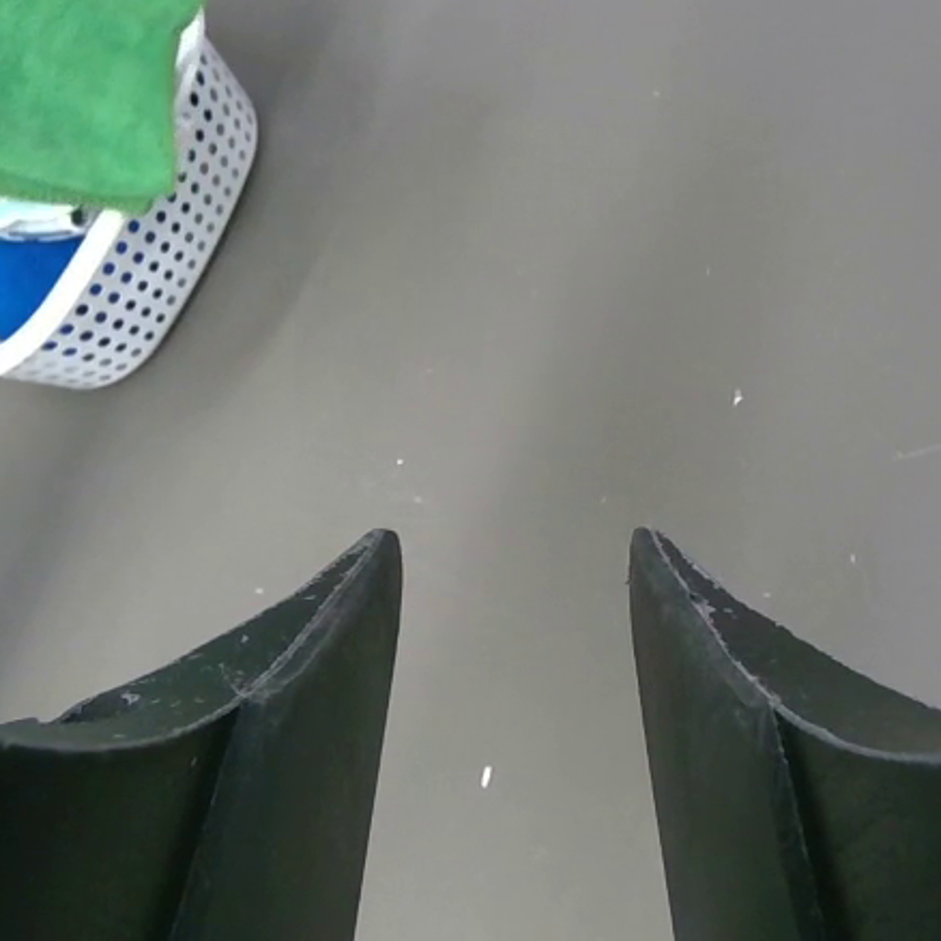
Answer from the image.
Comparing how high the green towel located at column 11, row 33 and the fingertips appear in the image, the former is higher.
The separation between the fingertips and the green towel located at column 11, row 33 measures 0.314m.
